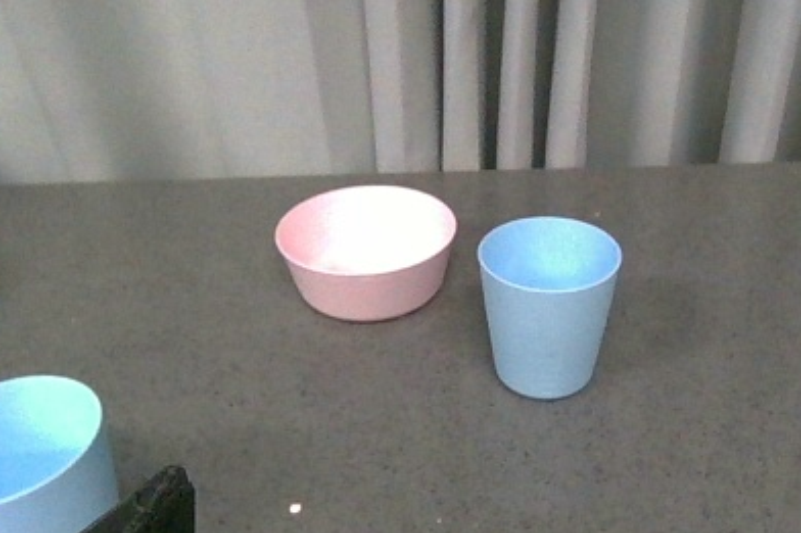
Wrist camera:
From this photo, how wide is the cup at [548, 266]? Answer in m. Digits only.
0.063

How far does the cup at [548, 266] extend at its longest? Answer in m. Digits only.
0.103

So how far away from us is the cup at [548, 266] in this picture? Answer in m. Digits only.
0.469

